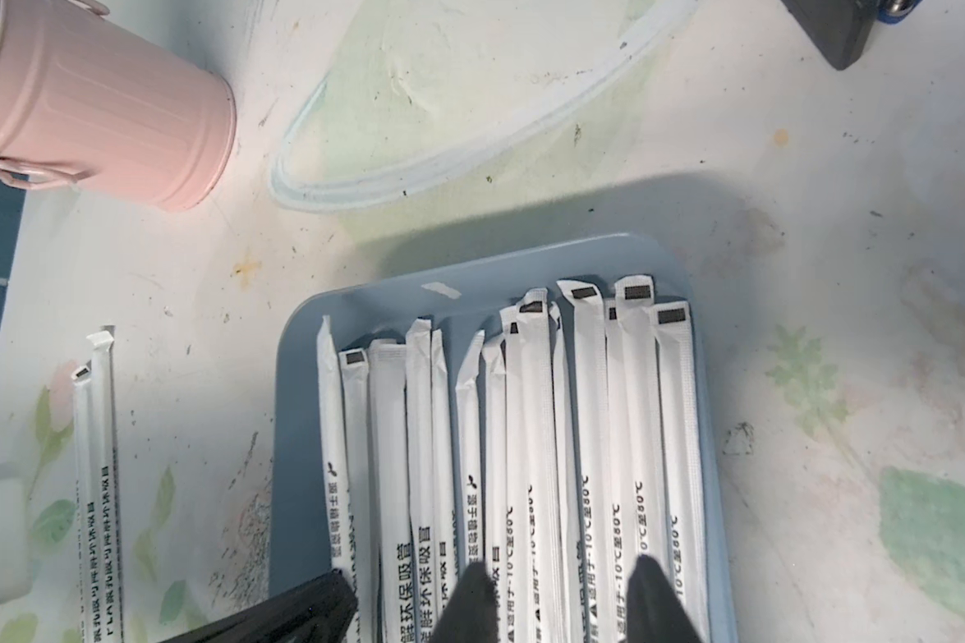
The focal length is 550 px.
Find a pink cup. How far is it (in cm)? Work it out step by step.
Position in the image: (92, 111)
Opposite edges: (62, 186), (131, 33)
Size in the image = sqrt((131 - 62)^2 + (186 - 33)^2) = 168 px
Actual size: about 8.7 cm
Depth = focal length * actual size / size in the image = 550 * 8.7 / 168 = 28.5 cm
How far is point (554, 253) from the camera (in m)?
0.210
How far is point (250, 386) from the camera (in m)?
0.318
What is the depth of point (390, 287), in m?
0.237
